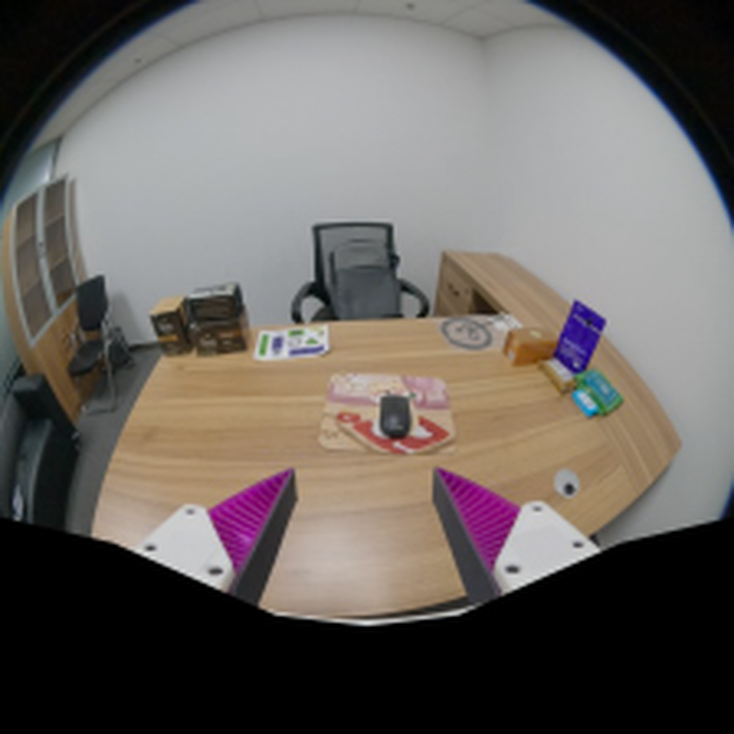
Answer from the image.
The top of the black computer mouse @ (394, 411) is 0.029 m above the table.
